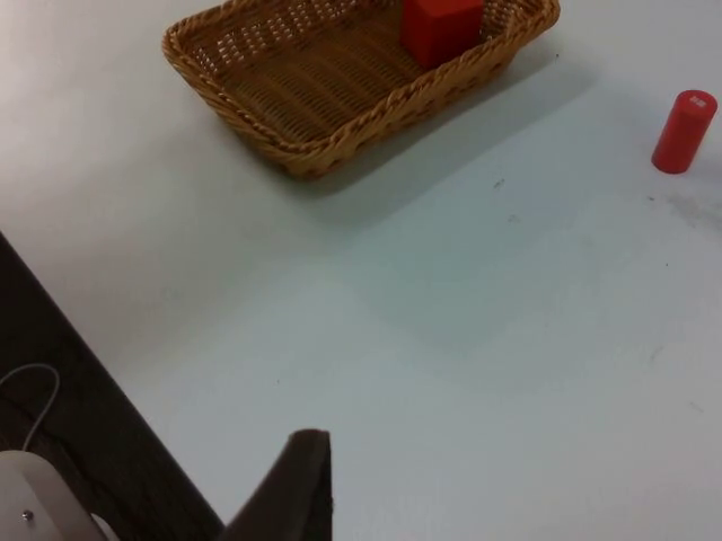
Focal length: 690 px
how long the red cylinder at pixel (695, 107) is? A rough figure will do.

7 cm

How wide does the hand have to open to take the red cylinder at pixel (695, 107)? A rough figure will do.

3 cm

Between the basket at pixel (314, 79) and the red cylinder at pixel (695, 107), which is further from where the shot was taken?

The basket

